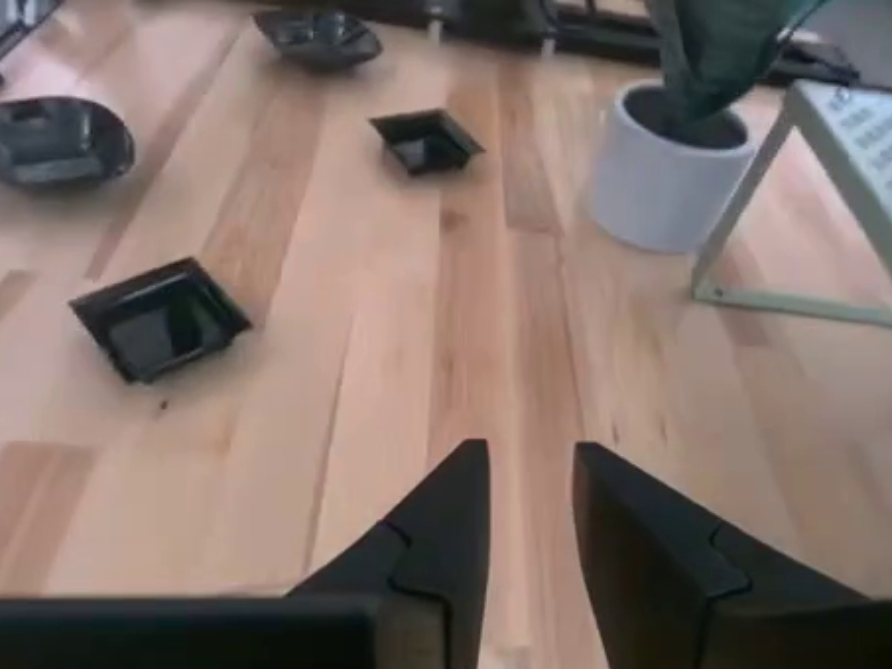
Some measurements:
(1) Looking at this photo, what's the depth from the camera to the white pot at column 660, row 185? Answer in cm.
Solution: ~39.2 cm
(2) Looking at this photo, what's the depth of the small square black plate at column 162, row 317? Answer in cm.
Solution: ~31.2 cm
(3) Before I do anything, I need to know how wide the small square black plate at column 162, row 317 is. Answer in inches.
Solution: ~2.4 in
